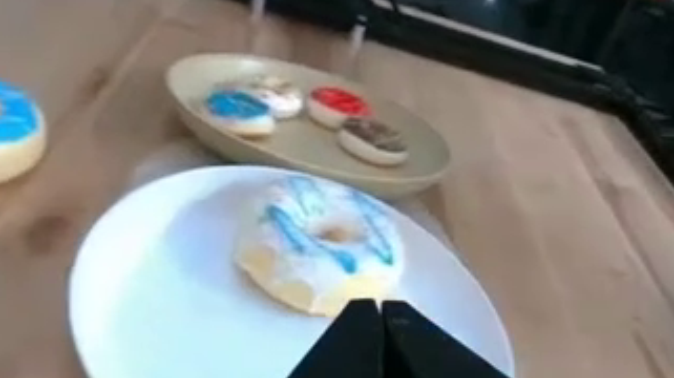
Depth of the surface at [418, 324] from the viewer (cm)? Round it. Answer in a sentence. Seen from the camera, the surface at [418, 324] lies at a depth of 9 cm.
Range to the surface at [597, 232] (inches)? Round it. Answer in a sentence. In this image, the depth of the surface at [597, 232] is roughly 20 in.
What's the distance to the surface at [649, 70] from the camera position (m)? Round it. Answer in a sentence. The distance between the lens and the surface at [649, 70] is 2.97 m.
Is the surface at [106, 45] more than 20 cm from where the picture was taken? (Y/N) Y
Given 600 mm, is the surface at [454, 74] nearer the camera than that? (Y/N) N
